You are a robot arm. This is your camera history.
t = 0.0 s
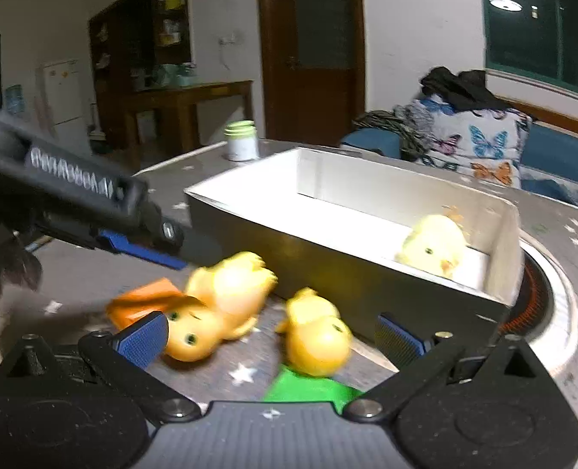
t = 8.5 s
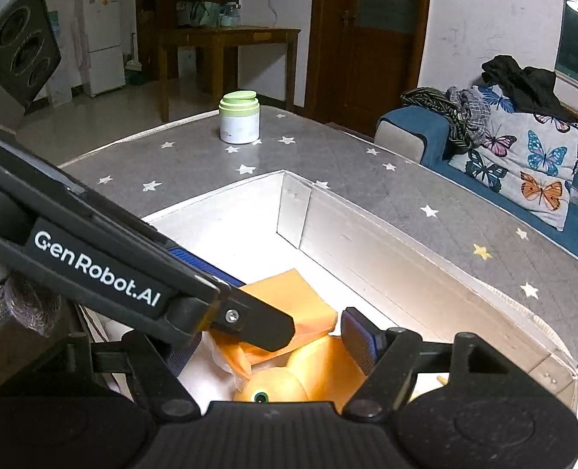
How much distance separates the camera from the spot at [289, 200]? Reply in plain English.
Measured from the camera, the spot at [289, 200] is 266 millimetres away.
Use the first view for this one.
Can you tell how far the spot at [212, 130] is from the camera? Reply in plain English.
The estimated depth of the spot at [212, 130] from the camera is 2866 millimetres.
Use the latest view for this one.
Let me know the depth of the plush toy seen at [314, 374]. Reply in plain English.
Along the camera's viewing axis, the plush toy seen at [314, 374] is 148 millimetres out.
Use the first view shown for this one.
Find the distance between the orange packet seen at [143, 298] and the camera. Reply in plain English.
The distance between the lens and the orange packet seen at [143, 298] is 226 millimetres.
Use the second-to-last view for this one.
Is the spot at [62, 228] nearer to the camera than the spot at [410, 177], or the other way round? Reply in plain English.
Depth-wise, of the spot at [410, 177] and the spot at [62, 228], the nearer is the spot at [62, 228].
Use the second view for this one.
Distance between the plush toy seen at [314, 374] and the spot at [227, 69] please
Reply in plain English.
The segment joining the plush toy seen at [314, 374] and the spot at [227, 69] has a length of 3064 millimetres.
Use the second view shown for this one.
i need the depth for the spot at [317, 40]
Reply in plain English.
The depth of the spot at [317, 40] is 1979 millimetres.
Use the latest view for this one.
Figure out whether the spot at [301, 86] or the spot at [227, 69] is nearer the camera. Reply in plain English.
Comparing the spot at [227, 69] and the spot at [301, 86], the smaller distance from the camera belongs to the spot at [301, 86].
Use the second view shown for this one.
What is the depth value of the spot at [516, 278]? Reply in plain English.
In camera coordinates, the spot at [516, 278] has a depth of 283 millimetres.
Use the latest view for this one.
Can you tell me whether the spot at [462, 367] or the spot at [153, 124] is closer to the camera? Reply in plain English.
Between the spot at [462, 367] and the spot at [153, 124], the lens is nearest to the spot at [462, 367].
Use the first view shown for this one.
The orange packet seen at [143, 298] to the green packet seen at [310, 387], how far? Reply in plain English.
The actual distance between the orange packet seen at [143, 298] and the green packet seen at [310, 387] is close to 145 millimetres.
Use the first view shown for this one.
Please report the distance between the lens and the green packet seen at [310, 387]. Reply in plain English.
The distance between the camera and the green packet seen at [310, 387] comes out to 163 millimetres.
